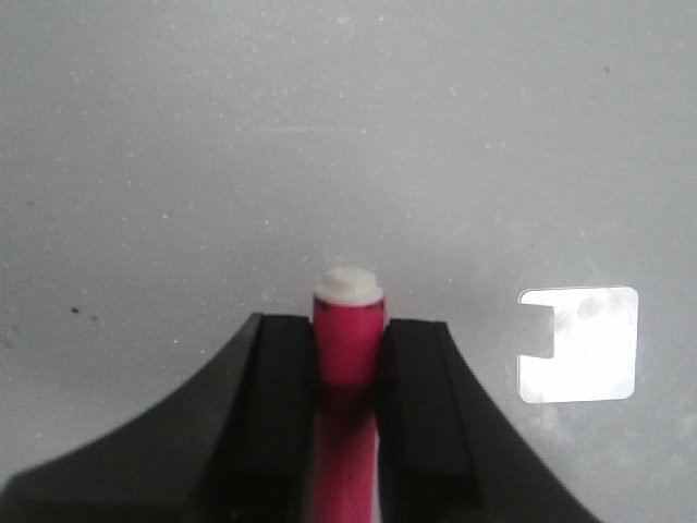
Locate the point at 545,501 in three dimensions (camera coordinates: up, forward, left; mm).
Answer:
(-33, 68, -25)

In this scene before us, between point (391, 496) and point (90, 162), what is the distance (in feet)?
0.304

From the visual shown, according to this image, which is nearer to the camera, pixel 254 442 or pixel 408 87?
pixel 254 442

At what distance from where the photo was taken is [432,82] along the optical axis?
0.118 metres

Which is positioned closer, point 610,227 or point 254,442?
point 254,442

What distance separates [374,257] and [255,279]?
2.8 centimetres

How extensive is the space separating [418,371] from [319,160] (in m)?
0.052

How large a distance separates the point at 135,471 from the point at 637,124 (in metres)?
0.119

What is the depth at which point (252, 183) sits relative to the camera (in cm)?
12.1

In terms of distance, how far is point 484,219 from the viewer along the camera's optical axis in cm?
12.3

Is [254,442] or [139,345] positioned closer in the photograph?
[254,442]

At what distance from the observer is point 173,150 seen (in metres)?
0.119

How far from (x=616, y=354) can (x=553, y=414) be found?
0.068 ft

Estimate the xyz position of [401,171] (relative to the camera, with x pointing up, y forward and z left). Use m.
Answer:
(0.015, 0.121, -0.012)

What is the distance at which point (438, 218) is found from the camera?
0.122 metres

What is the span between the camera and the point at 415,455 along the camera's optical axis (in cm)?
7.4

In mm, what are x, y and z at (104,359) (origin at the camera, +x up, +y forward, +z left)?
(-28, 125, 57)

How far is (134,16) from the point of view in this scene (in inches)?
4.54

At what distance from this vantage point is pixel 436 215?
12.2 centimetres

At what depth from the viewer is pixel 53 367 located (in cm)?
12.6

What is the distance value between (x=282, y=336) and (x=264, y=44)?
0.206 ft
